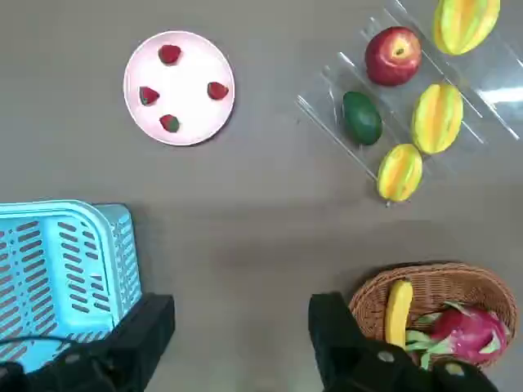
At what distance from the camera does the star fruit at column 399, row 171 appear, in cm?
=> 54 cm
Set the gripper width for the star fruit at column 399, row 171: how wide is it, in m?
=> 0.08 m
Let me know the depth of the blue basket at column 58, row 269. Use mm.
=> 630 mm
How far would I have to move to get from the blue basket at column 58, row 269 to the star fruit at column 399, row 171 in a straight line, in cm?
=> 68 cm
